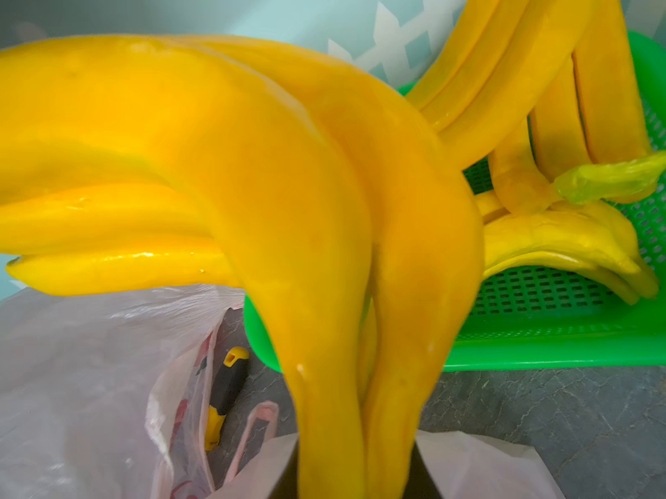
Operator: Is the gap between the camera and point (x=498, y=203) smaller than 4 in? Write 1 for yes and 0 for no.
Robot: 0
Operator: Is the gap between the camera and point (x=140, y=269) smaller than 2 in? Write 1 for yes and 0 for no.
Robot: 0
Operator: Is the gap between the camera and point (x=468, y=127) smaller than 11 in? Write 1 for yes and 0 for no.
Robot: 1
Operator: Is the gap between the camera and point (x=512, y=366) smaller than 4.4 in? Write 1 for yes and 0 for no.
Robot: 0
